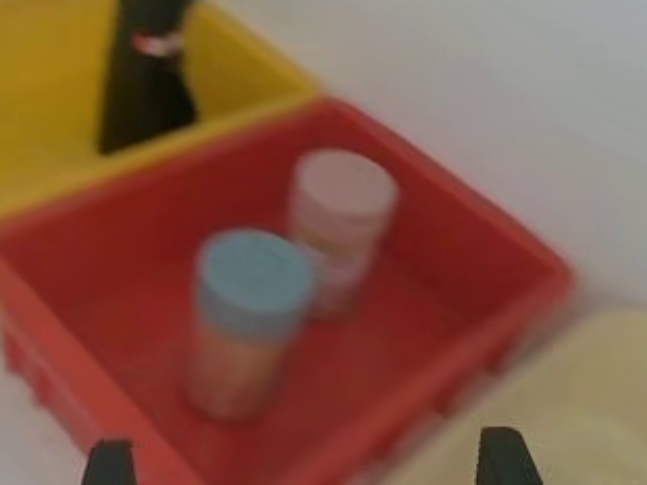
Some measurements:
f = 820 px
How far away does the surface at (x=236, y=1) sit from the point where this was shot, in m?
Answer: 0.528
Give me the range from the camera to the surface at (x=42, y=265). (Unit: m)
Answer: 0.371
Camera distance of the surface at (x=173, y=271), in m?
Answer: 0.439
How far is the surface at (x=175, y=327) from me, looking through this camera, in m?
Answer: 0.413
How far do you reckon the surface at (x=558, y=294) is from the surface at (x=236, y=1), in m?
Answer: 0.276
